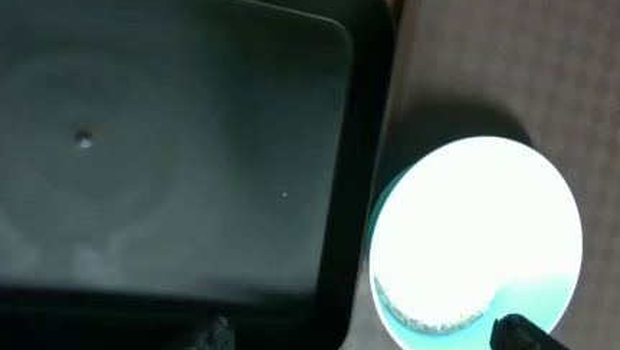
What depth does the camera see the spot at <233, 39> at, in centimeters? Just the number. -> 24.3
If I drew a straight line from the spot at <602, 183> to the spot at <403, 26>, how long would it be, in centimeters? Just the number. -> 17.0
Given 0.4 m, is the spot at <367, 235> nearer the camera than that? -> yes
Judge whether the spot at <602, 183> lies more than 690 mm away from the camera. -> no
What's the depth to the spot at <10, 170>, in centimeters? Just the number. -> 23.1
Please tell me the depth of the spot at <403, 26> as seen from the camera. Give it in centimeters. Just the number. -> 25.7
